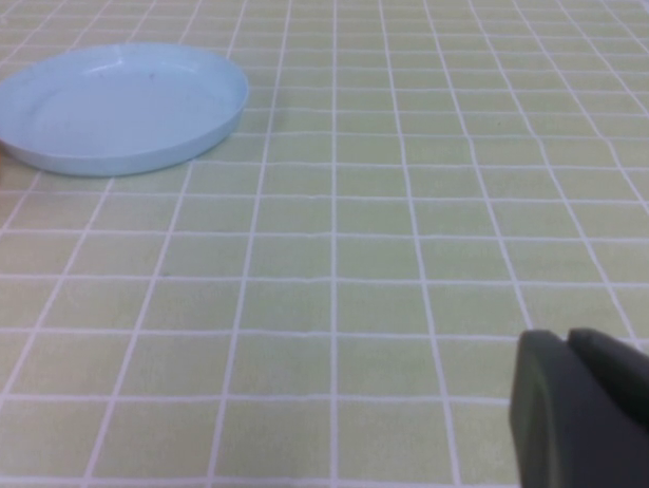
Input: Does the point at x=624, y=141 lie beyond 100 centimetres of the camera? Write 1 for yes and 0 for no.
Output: 0
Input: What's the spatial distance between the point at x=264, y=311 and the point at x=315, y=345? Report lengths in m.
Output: 0.033
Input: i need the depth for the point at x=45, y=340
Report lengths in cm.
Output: 28.8
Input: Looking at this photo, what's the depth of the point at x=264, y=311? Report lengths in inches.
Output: 12.1
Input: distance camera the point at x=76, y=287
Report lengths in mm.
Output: 315
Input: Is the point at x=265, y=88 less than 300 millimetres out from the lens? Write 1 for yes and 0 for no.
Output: 0
